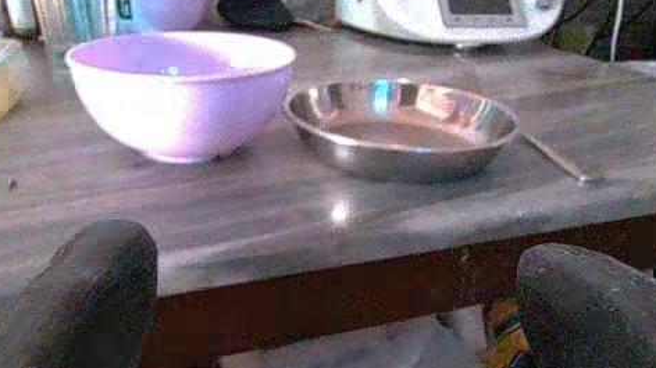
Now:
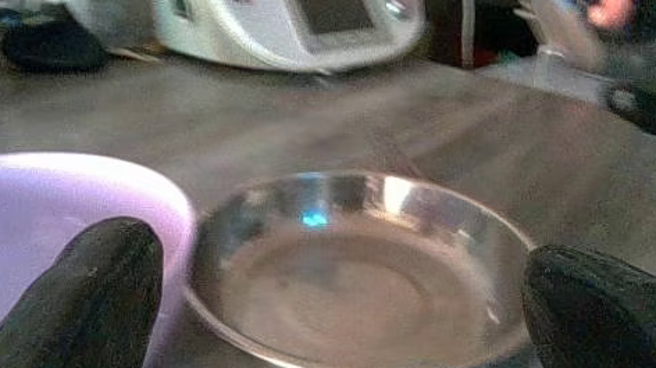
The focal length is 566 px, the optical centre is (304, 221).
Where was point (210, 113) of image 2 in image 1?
[354, 61]
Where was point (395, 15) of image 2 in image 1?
[534, 5]
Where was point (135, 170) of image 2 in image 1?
[273, 42]
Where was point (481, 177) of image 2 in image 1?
[543, 115]
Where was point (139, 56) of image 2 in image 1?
[318, 26]
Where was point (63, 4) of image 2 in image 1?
out of view
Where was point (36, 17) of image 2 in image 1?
out of view
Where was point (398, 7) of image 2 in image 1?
out of view
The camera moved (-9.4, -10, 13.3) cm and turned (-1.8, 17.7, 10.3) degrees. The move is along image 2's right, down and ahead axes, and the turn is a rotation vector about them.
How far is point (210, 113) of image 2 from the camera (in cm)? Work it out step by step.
Match in image 1: (354, 61)
Lens distortion: small
With the camera's turn undone = (354, 61) rotated by (1.8, -17.7, -10.3) degrees = (145, 46)
Disparity in y = 46 - 113 = -67 px
Pixels from centre = 46 - 221 = -175 px
Depth = (focal length × move down - pixels from centre × move ahead) / disparity = (566 × (-10) - (-175) × 13.3) / (-67) = (-5660 - (-2327.5)) / (-67) = -3332.5 / (-67) = 49.7 cm
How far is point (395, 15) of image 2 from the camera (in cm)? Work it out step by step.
Match in image 1: (534, 5)
Lens distortion: small
With the camera's turn undone = (534, 5) rotated by (1.8, -17.7, -10.3) degrees = (310, -22)
Disparity in x = 310 - 395 = -85 px
Pixels from centre = 310 - 304 = 6 px
Depth = (focal length × move right - pixels from centre × move ahead) / disparity = (566 × (-9.4) - 6 × 13.3) / (-85) = (-5320.4 - 79.8) / (-85) = -5400.2 / (-85) = 63.5 cm
